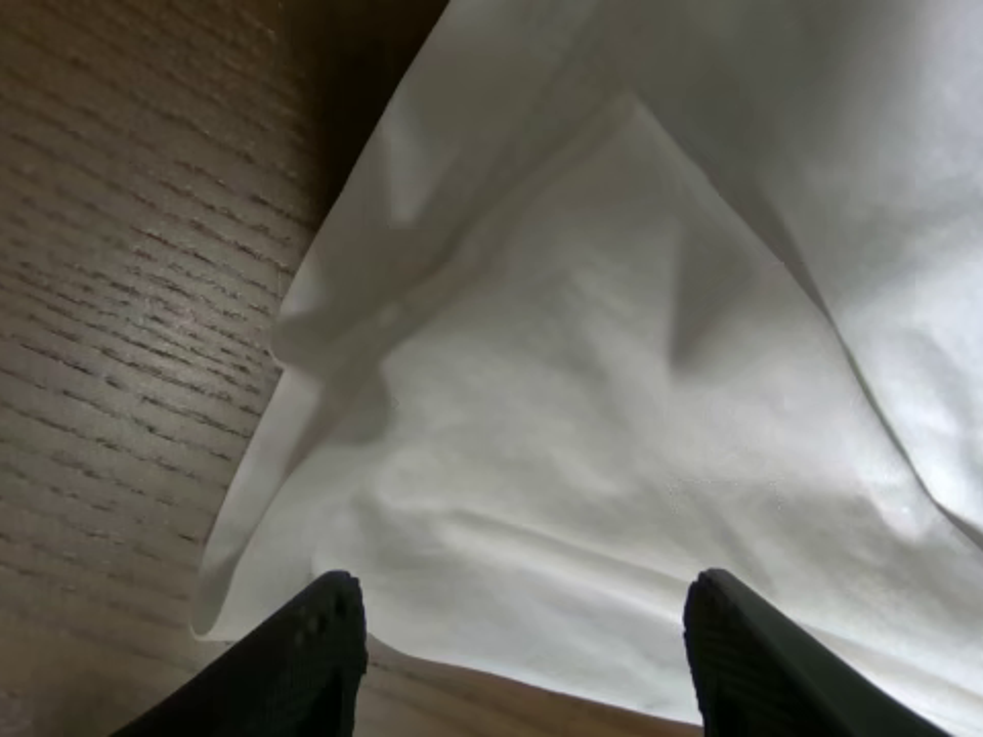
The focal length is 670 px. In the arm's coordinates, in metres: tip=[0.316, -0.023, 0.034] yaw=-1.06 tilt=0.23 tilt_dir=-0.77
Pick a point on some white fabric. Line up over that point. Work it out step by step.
White fabric: at (730, 314)
Going straight down, the gripper lands at: (473, 451)
Gap right in the picture ≈ 0.053 m
Gap up in the picture ≈ 0.027 m
Picture right, in the arm's axes = (cos(yaw), sin(yaw)) = (cos(-1.06), sin(-1.06)) = (0.489, -0.872)
Picture up, in the arm's axes = (-sin(yaw), cos(yaw)) = (0.872, 0.489)
Move = gap right × picture right + gap up × picture up = 0.053 × (0.489, -0.872) + 0.027 × (0.872, 0.489) = (0.049, -0.033) m
Target = tip + move = (0.316, -0.023) + (0.049, -0.033) = (0.365, -0.056) m
Distance to move = √(0.049² + (-0.033)²) = 0.059 m
Lined up already (within 0.02 m)? 0.059 ≥ 0.02, so no
